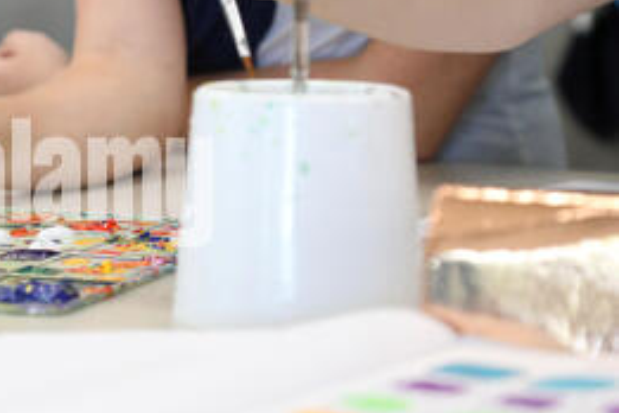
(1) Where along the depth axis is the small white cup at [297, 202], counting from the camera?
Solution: It's about 102.9 cm away.
